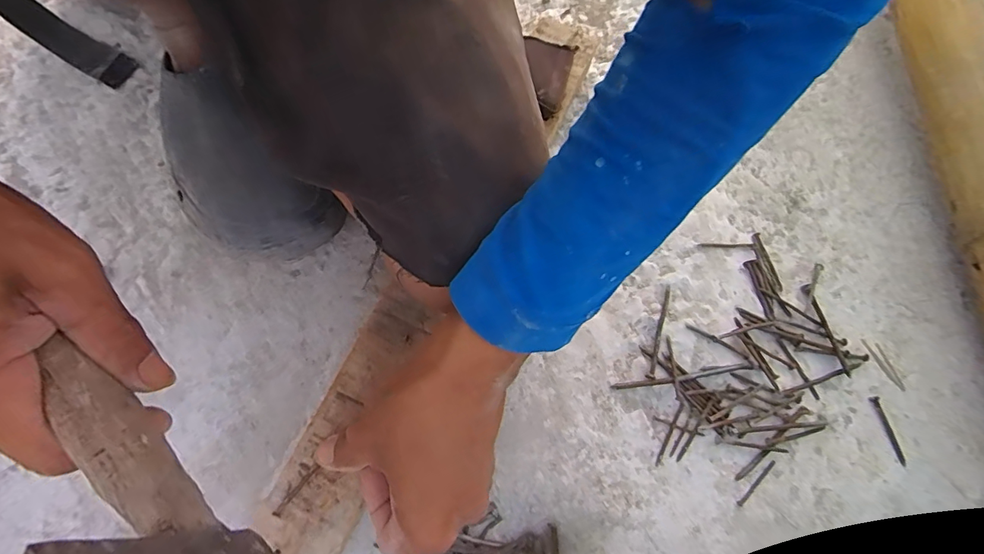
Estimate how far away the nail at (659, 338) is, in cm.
35.7
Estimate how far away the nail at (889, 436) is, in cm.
33.4
